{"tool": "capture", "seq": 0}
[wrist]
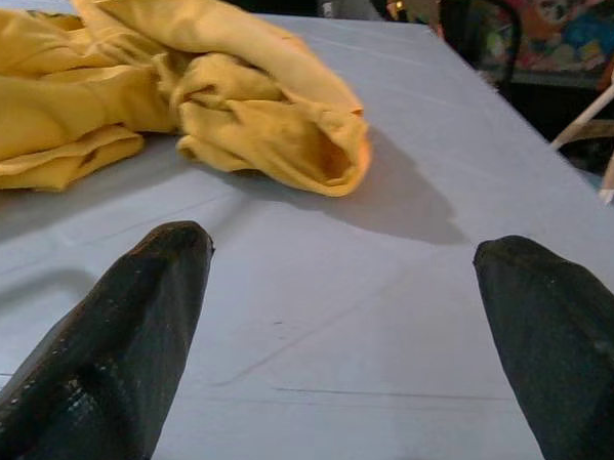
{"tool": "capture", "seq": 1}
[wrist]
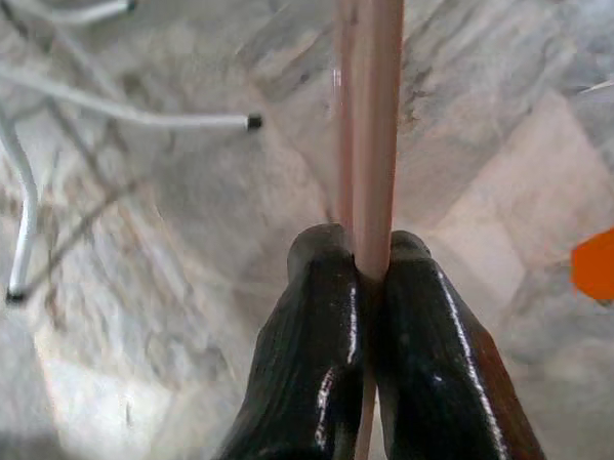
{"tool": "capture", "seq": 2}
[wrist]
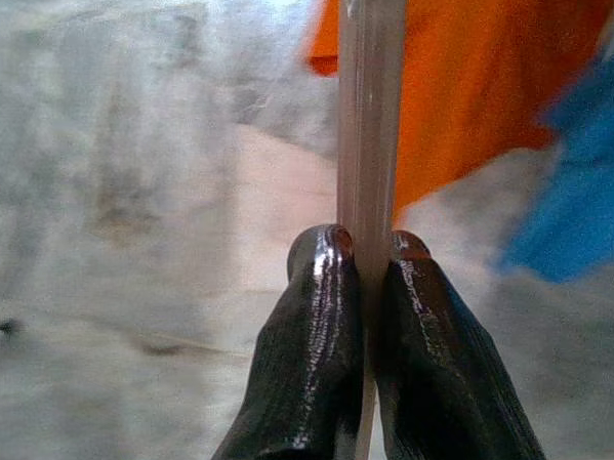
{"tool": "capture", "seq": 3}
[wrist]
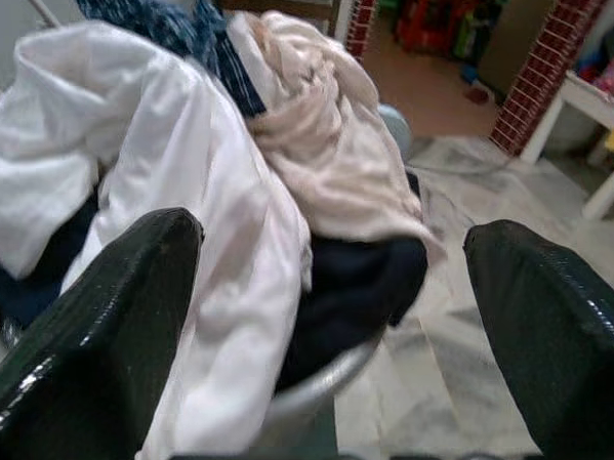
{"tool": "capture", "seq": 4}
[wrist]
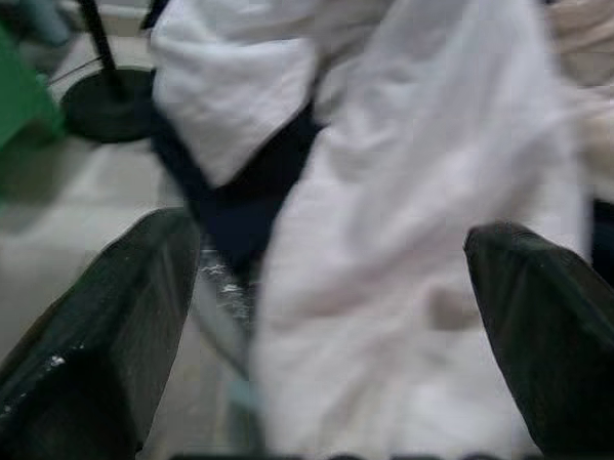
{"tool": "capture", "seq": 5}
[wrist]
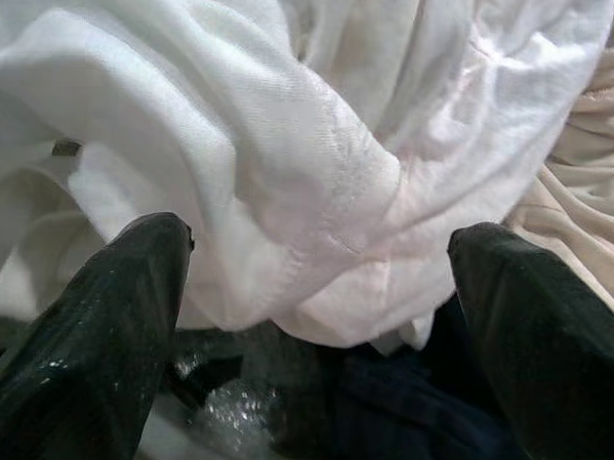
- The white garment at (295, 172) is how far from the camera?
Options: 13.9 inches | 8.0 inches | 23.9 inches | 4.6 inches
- 4.6 inches
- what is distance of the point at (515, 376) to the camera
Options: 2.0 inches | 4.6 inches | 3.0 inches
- 3.0 inches
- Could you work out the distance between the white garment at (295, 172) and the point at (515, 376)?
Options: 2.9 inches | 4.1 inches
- 2.9 inches
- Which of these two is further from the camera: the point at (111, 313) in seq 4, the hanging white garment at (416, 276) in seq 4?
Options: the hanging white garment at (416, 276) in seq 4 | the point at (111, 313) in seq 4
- the hanging white garment at (416, 276) in seq 4
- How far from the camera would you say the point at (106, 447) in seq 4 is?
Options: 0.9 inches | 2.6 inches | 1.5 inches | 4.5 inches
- 2.6 inches
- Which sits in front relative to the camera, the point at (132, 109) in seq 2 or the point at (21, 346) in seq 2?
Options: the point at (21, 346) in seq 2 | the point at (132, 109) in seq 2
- the point at (21, 346) in seq 2
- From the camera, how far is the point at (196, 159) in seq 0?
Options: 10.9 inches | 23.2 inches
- 10.9 inches
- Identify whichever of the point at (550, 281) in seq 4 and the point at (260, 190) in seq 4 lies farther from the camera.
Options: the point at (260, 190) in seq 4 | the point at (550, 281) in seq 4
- the point at (260, 190) in seq 4
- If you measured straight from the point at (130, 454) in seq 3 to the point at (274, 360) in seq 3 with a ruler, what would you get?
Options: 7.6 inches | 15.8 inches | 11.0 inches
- 7.6 inches
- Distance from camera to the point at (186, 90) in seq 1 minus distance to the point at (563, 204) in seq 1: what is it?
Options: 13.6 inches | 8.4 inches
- 8.4 inches
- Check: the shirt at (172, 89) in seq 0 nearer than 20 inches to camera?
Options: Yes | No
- Yes
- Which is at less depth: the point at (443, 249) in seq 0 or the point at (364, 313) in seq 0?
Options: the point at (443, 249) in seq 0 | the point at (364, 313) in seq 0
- the point at (364, 313) in seq 0
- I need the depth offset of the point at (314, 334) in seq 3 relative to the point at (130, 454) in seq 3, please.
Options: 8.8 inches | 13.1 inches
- 8.8 inches
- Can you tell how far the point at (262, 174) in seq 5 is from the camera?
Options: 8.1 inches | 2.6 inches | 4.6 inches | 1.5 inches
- 4.6 inches
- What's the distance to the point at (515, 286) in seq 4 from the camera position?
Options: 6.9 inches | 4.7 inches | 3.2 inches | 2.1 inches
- 3.2 inches
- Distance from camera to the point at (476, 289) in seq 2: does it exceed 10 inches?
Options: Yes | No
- Yes
